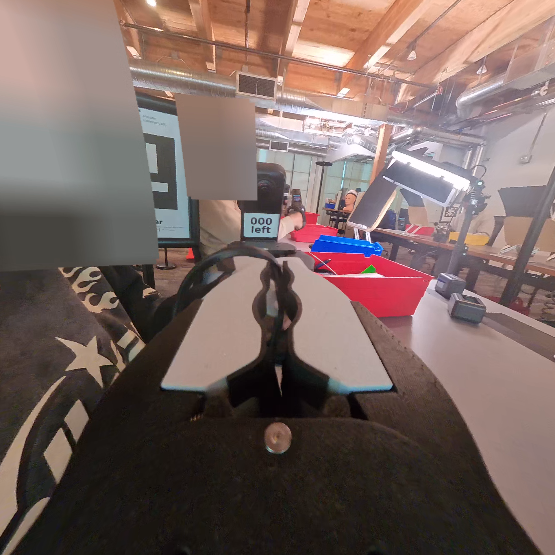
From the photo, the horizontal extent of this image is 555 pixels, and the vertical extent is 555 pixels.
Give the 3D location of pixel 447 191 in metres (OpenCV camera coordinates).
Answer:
(0.573, -0.289, 0.783)

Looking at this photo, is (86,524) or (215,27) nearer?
(86,524)

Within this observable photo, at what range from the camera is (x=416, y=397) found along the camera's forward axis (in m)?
0.062

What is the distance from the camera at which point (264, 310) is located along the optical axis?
10.6cm

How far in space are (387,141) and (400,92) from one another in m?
0.860

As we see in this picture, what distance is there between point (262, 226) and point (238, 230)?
0.685 meters

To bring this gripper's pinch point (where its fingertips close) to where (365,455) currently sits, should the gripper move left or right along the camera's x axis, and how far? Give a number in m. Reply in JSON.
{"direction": "right", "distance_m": 0.018}

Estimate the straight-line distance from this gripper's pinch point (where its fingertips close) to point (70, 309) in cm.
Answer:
23.0

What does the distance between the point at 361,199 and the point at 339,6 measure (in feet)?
11.256

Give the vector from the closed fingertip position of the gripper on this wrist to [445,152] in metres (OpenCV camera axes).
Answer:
(3.591, -2.664, 4.821)

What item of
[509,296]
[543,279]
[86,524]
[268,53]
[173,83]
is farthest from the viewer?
[173,83]

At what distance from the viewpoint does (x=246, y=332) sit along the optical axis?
0.264 ft

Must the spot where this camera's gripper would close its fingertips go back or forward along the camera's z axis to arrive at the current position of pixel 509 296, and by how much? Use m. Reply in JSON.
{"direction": "forward", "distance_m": 1.242}

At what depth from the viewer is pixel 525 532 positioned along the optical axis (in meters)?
0.042

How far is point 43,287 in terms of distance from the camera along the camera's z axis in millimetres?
225

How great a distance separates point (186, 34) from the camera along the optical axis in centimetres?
328.8

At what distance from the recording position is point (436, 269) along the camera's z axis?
255.4 cm

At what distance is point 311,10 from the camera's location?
10.177ft

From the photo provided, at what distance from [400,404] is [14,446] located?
0.227 meters

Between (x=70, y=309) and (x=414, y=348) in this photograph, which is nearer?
(x=70, y=309)

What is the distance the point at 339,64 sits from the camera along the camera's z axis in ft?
13.352

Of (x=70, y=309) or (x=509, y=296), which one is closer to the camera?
(x=70, y=309)

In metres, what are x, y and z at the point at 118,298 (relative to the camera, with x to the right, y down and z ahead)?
(-0.230, 0.030, 0.336)

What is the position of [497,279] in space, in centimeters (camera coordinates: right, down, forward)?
(280.3, 3.1, 296.5)

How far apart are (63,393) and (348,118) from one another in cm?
551.0

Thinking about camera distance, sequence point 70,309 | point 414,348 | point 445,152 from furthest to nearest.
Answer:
point 445,152 → point 414,348 → point 70,309

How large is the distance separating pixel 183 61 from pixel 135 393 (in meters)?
5.594
